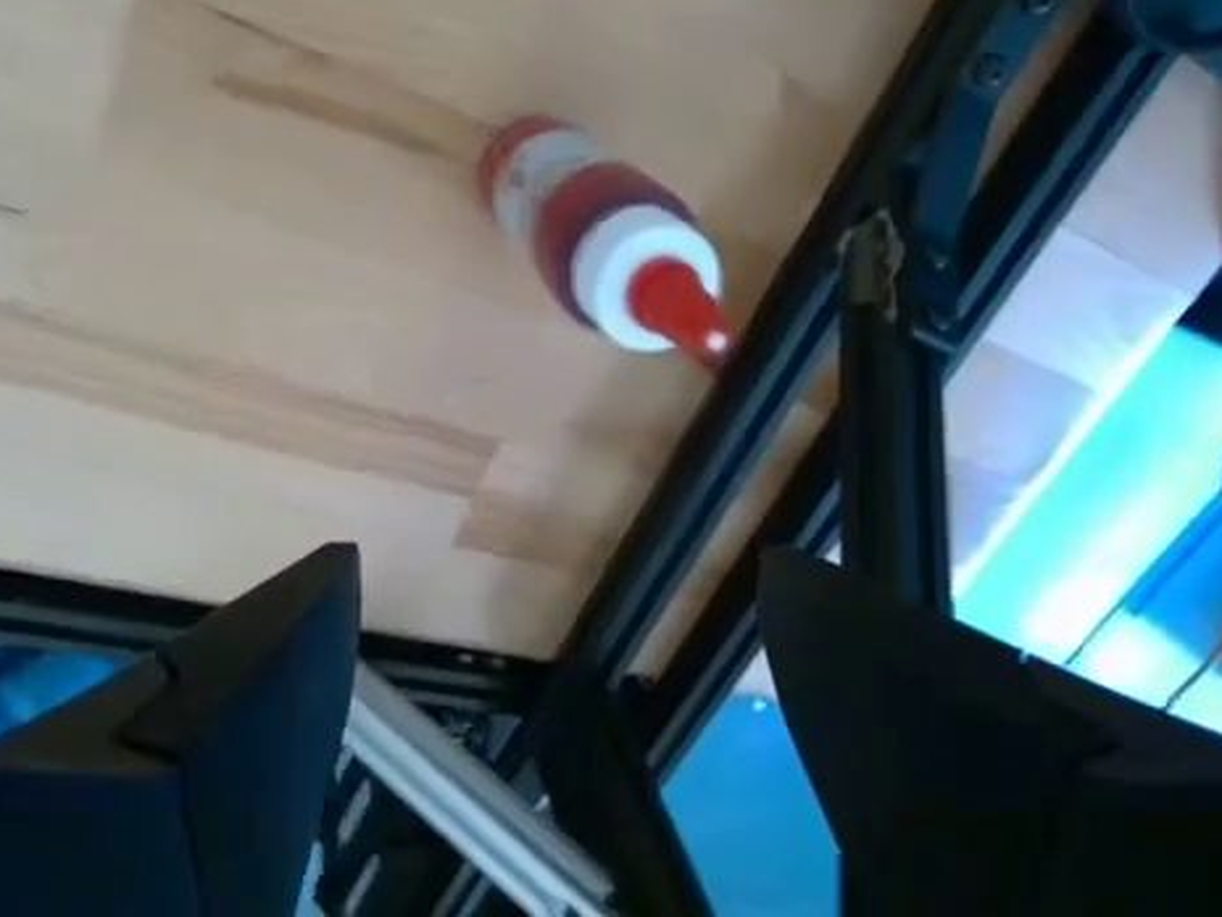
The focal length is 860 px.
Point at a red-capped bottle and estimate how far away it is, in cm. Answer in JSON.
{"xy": [601, 233], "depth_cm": 17.4}
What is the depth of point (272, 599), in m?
0.086
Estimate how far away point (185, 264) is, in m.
0.243
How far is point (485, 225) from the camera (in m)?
0.256
